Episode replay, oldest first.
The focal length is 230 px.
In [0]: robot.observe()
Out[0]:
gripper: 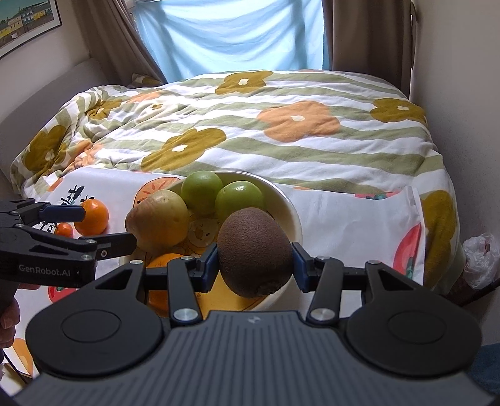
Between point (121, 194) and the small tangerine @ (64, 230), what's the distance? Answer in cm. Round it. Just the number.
13
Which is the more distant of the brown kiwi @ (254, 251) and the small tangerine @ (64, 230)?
small tangerine
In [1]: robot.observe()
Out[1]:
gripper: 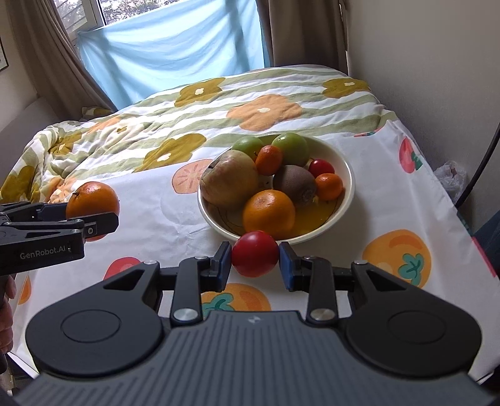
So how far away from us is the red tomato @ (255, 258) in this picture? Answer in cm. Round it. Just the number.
13
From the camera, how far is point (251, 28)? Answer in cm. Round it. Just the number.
127
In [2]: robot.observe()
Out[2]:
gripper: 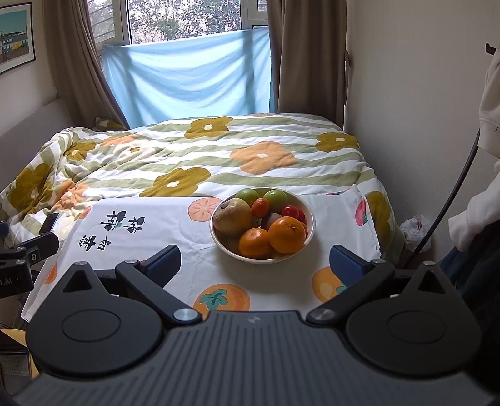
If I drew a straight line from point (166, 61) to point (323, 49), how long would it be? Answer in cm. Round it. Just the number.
112
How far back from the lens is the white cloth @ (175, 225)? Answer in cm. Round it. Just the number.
48
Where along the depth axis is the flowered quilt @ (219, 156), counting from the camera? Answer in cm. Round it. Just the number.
106
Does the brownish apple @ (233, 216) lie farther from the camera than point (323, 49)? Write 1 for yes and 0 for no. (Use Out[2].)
0
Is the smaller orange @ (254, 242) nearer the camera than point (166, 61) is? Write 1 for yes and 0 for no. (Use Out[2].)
1
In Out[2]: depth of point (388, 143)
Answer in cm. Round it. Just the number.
100
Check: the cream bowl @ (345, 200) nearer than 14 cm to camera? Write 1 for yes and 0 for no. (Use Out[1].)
0
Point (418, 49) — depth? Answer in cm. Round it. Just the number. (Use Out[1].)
59
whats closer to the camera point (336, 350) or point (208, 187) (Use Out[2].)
point (336, 350)
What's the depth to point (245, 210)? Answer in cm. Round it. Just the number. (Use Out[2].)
42
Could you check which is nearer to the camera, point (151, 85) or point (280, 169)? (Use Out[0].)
point (280, 169)
